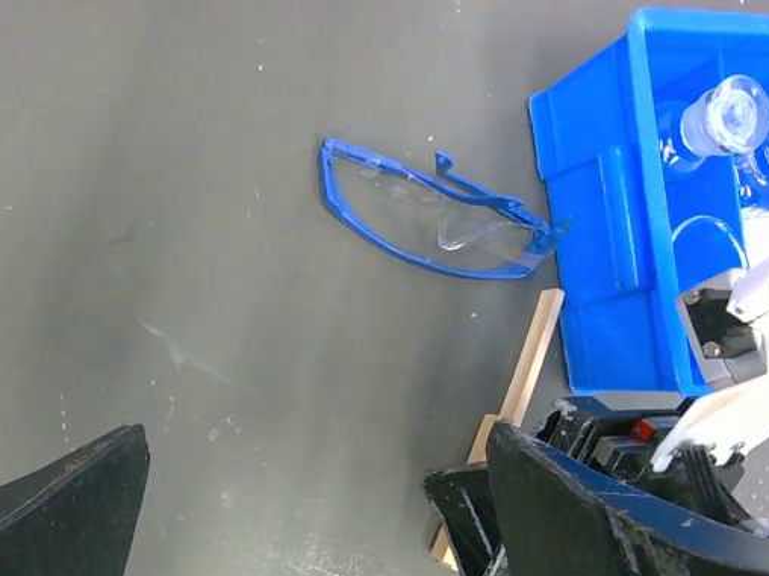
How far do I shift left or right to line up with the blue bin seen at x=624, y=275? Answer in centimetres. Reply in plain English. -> For the fingers to line up with the blue bin seen at x=624, y=275, the hand should shift 16.0 cm right.
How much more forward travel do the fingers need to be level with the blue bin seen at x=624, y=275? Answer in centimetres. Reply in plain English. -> The forward offset of the blue bin seen at x=624, y=275 from the gripper's fingertips along the gripper's pointing direction is 15.1 cm.
